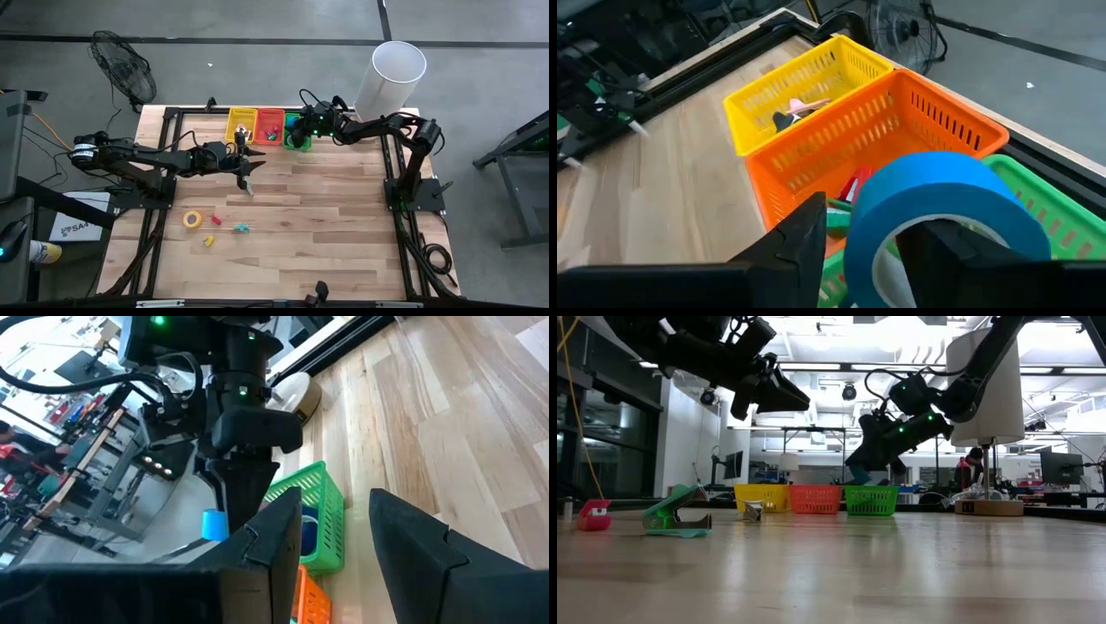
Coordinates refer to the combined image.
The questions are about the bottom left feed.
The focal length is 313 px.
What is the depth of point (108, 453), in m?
3.28
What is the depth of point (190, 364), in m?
0.27
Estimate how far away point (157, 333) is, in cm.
24.8
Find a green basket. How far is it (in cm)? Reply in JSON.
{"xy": [323, 530], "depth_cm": 29.6}
